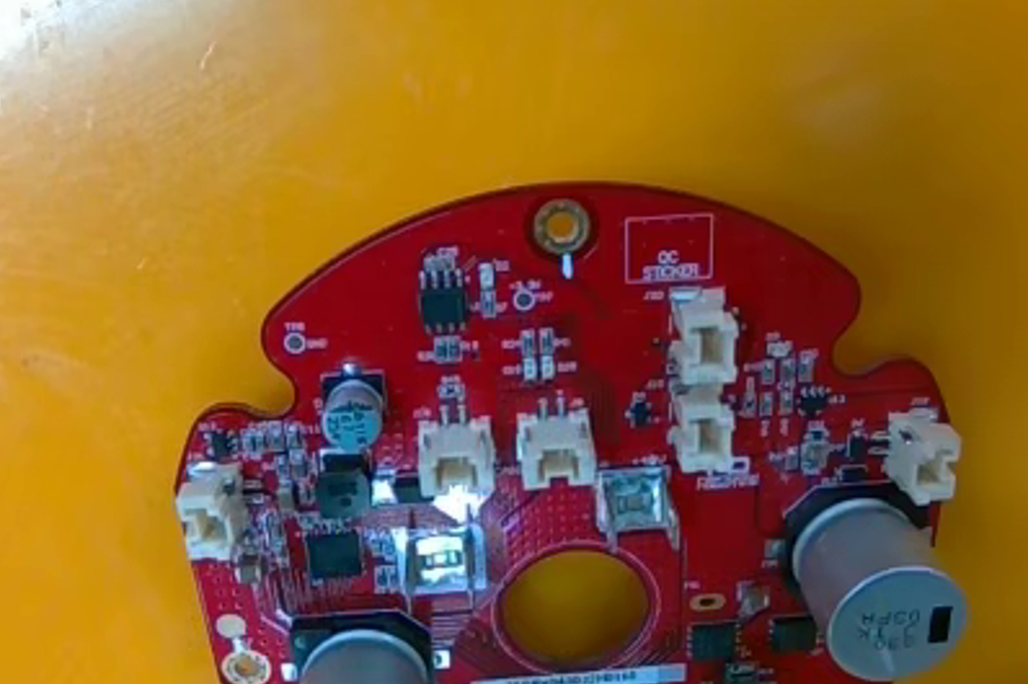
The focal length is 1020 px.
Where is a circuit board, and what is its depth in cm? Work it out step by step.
Position in the image: (442, 411)
Opposite edges: (179, 476), (934, 523)
Apparent size = sqrt((934 - 179)**2 + (523 - 476)**2) = 756 px
True size ~ 9.0 cm
Distance = focal length * true size / apparent size = 1020 * 9.0 / 756 = 12.1 cm
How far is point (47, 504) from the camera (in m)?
0.13
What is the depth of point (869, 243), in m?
0.12
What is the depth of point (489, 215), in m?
0.10
